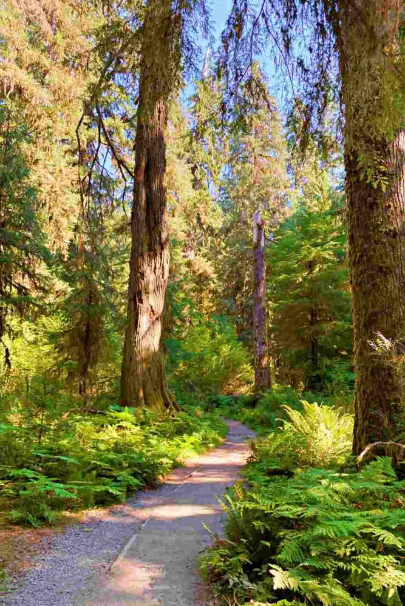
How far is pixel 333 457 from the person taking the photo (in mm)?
5316

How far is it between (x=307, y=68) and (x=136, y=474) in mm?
5511

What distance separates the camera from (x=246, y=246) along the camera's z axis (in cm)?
2466

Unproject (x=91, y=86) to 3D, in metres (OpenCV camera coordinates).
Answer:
(-2.52, -4.91, 10.00)

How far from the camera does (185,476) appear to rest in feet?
20.5

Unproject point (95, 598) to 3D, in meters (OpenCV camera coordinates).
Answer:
(-0.68, 1.87, 2.79)

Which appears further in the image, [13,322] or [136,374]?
[13,322]

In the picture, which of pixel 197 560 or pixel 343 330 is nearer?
pixel 197 560

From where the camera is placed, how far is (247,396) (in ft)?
55.6

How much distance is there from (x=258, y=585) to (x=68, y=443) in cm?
369

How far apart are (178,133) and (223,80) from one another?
656cm

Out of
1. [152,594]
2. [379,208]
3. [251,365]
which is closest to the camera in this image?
[152,594]

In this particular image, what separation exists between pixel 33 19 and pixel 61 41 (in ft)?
2.18

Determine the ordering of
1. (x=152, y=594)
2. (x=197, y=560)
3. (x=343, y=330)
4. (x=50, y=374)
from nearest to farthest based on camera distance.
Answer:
(x=152, y=594)
(x=197, y=560)
(x=50, y=374)
(x=343, y=330)

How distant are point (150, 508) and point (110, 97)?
8673mm

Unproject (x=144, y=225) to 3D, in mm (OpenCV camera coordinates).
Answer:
(-1218, -1648, 9312)

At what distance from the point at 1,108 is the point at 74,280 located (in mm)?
4829

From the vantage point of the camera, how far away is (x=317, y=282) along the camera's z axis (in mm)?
15641

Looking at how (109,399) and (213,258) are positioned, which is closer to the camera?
(109,399)

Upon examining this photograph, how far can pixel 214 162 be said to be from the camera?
10.6m

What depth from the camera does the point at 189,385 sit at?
62.7 ft

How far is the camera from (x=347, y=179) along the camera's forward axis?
5.02 m

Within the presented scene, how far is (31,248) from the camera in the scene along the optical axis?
36.2 ft
